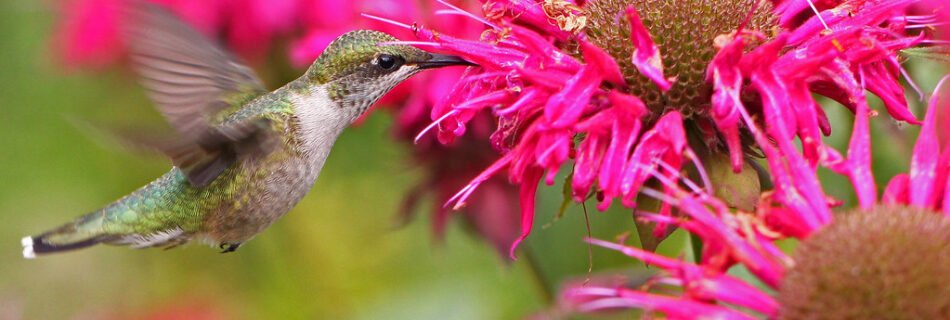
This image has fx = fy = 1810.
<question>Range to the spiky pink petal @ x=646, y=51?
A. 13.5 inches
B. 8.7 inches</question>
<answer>A. 13.5 inches</answer>
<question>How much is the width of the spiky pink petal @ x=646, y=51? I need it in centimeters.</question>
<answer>0.6 centimeters.</answer>
